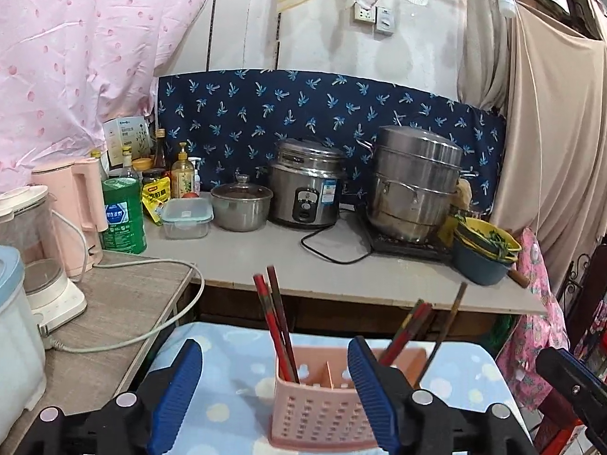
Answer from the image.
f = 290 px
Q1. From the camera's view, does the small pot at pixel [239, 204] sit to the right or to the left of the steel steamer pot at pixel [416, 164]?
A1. left

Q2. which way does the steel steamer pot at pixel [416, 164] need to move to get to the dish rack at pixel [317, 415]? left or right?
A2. left

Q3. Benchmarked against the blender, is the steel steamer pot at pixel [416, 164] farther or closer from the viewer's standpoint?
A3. farther

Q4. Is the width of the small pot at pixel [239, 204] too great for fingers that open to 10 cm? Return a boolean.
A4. true

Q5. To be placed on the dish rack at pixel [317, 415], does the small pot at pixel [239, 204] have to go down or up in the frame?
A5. down

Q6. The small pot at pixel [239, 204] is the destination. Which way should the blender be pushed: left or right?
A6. right

